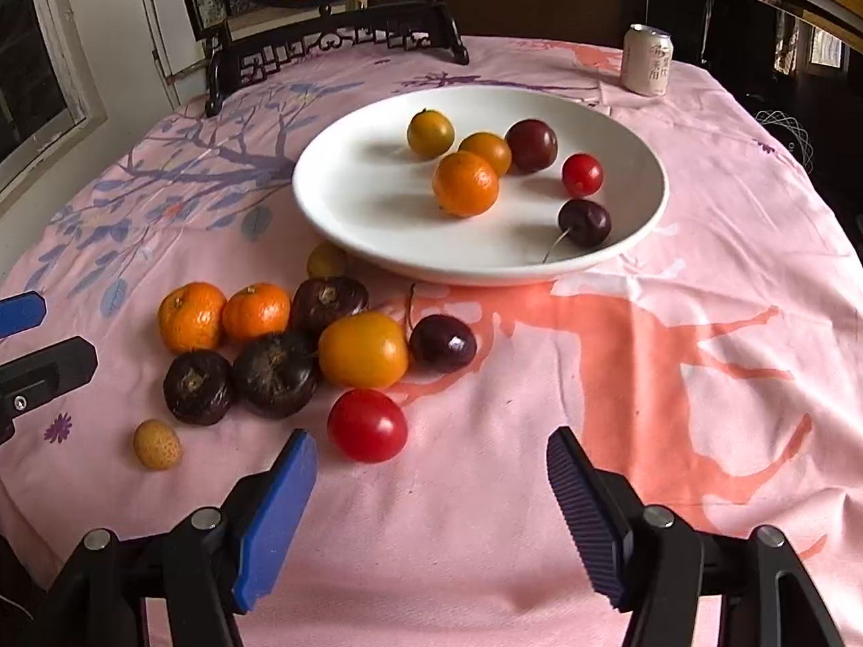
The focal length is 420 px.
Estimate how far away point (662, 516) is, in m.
0.070
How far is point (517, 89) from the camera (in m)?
0.332
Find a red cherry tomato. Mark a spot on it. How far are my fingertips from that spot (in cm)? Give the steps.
Where the fingertips would meet: at (438, 443), depth ≈ 12.9 cm
Red cherry tomato: at (366, 425), depth ≈ 15.3 cm
Forward = object depth - fingertip depth = 15.3 - 12.9 = 2.4 cm
Right of the fingertips ≈ -2.7 cm
Down from the fingertips ≈ 0.0 cm
Straight-line distance = √(forward² + right² + down²) = √(2.4² + (-2.7)² + 0.0²) = 3.6 cm
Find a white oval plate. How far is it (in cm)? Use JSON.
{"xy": [363, 187], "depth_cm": 28.4}
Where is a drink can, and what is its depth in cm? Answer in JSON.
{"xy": [648, 46], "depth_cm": 36.7}
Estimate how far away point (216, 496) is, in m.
0.157
